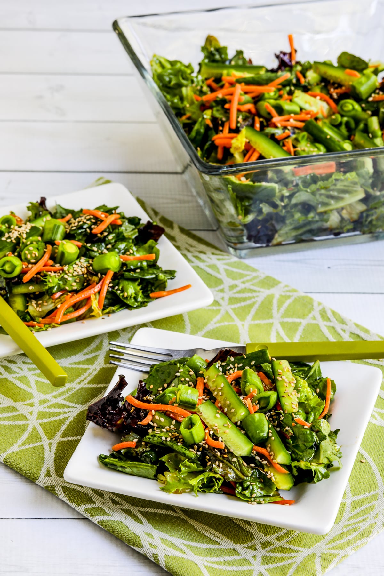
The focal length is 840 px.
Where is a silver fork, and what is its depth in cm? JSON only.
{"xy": [155, 355], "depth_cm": 59.5}
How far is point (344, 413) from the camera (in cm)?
55.7
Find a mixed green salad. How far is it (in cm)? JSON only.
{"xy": [224, 426], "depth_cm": 52.2}
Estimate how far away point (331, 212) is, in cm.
70.1
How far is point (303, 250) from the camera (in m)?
0.76
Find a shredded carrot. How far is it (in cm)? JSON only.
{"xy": [156, 406], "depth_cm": 53.9}
